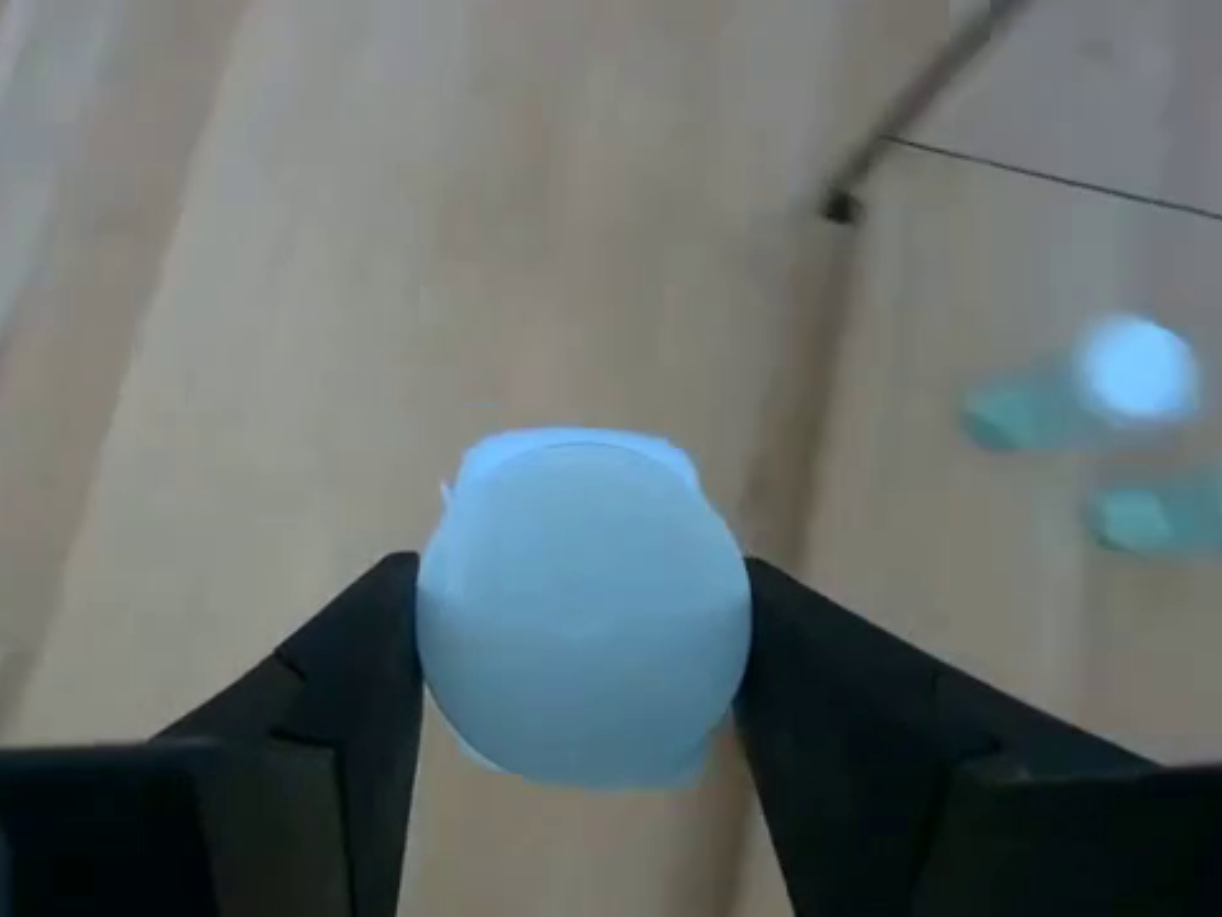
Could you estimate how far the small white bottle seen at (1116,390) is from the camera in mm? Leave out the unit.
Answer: 209
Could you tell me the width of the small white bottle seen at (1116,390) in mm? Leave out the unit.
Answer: 26
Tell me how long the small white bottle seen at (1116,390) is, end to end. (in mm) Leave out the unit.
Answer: 66
